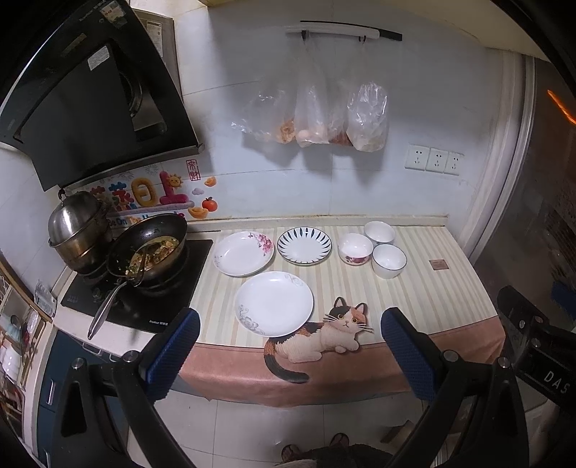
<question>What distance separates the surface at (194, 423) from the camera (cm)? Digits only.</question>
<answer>87.0</answer>
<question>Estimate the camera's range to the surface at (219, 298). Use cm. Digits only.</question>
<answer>61.8</answer>
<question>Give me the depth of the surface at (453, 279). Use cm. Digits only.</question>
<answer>60.9</answer>
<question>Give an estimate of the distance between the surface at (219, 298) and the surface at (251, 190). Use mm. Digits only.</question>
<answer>384</answer>
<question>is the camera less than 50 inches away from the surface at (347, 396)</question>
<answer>Yes.</answer>
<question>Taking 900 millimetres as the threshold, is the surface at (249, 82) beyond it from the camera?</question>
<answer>No.</answer>
